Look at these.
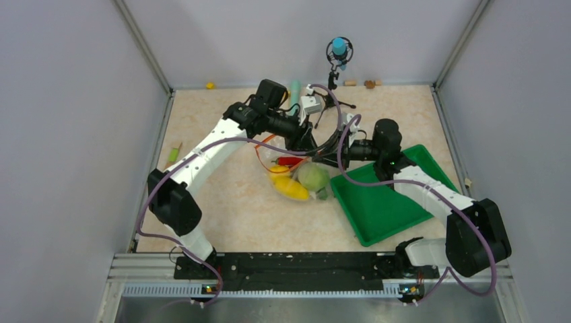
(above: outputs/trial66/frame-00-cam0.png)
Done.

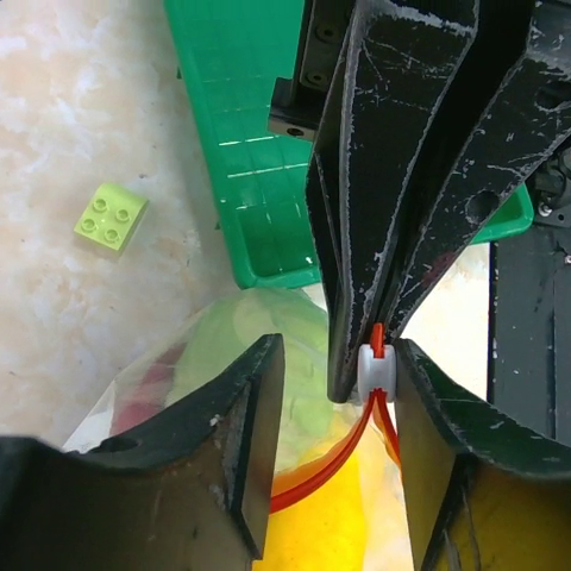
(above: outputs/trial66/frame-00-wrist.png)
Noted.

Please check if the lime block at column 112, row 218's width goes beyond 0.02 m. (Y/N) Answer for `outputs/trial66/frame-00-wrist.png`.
Y
